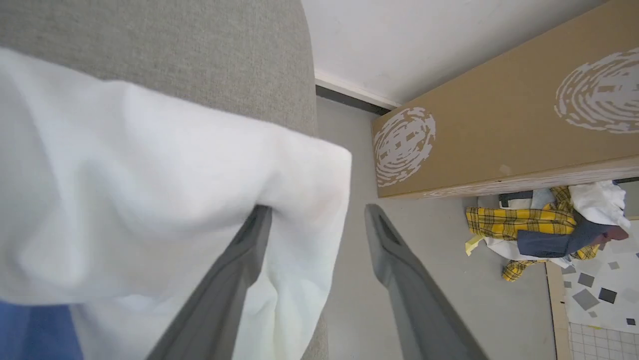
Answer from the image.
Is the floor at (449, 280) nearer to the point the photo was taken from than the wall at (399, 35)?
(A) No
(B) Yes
A

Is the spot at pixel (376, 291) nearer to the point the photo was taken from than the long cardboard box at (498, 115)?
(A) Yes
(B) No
B

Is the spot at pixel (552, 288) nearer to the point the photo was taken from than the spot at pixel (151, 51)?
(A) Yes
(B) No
B

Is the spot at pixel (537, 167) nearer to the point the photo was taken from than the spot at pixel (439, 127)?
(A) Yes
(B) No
A

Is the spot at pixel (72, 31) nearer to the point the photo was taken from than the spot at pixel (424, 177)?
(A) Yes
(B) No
A

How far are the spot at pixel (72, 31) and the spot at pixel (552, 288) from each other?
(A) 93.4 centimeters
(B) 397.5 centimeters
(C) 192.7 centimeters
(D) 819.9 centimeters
C

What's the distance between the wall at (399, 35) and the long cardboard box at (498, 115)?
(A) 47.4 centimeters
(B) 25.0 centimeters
B

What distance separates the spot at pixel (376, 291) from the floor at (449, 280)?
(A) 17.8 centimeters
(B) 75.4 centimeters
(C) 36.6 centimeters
C

